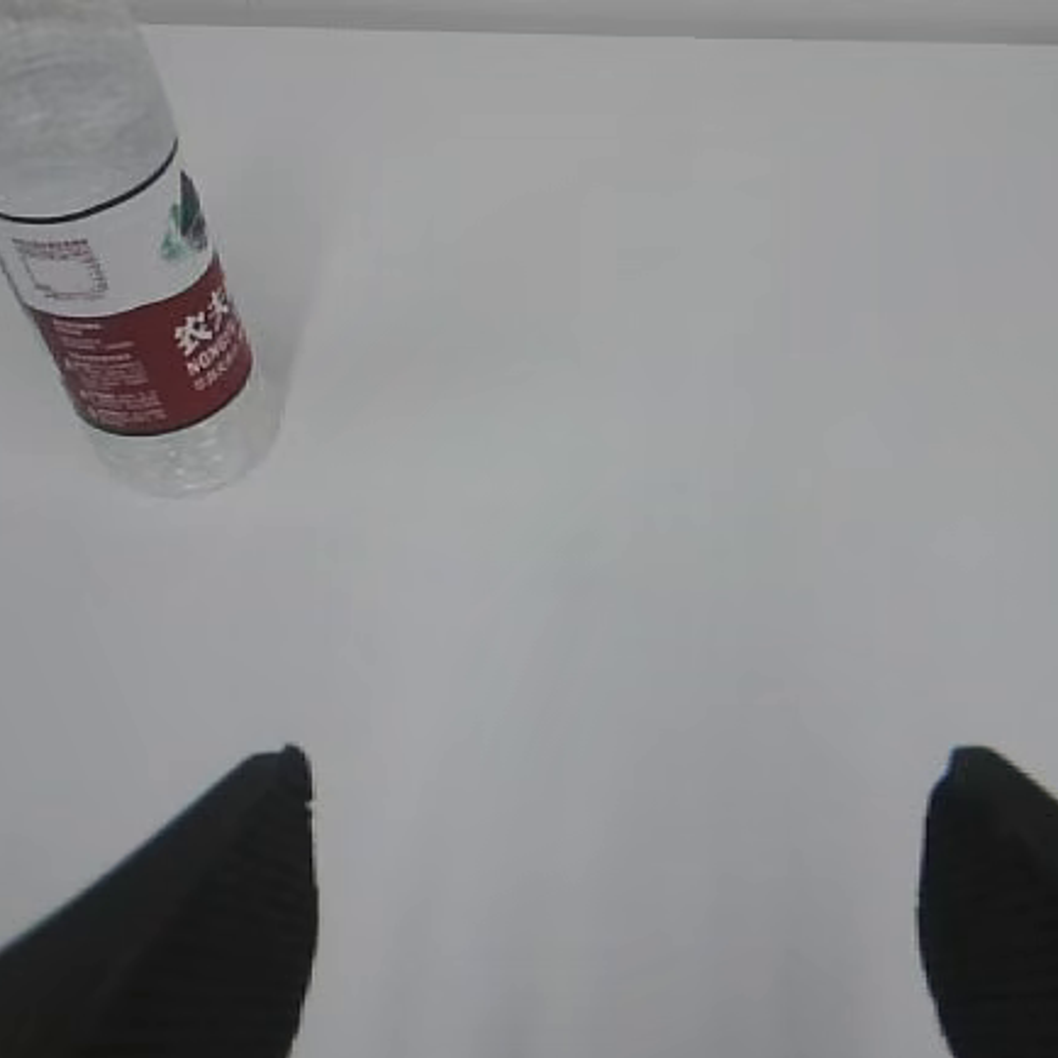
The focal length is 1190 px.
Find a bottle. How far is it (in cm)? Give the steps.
Position in the image: (101, 244)
Opposite edges: (0, 268), (195, 190)
Span in the image = sqrt((195 - 0)**2 + (268 - 190)**2) = 210 px
Physical span ~ 5.9 cm
Depth = focal length * physical span / span in the image = 1190 * 5.9 / 210 = 33.4 cm
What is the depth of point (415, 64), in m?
0.595
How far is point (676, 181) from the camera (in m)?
0.539
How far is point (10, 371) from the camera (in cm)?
46.6
